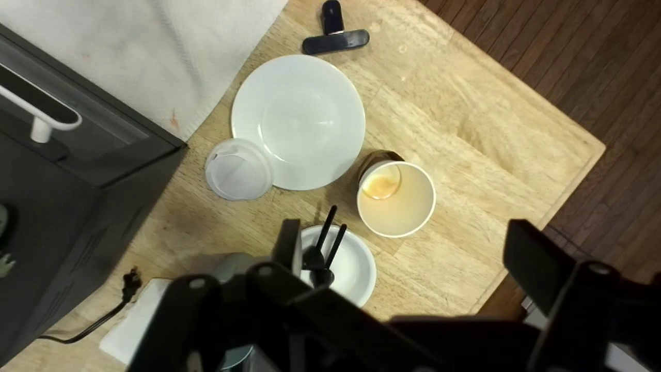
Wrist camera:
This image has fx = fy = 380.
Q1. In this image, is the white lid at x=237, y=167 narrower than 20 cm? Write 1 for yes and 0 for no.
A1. 1

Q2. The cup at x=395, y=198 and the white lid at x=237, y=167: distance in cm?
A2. ~21.1 cm

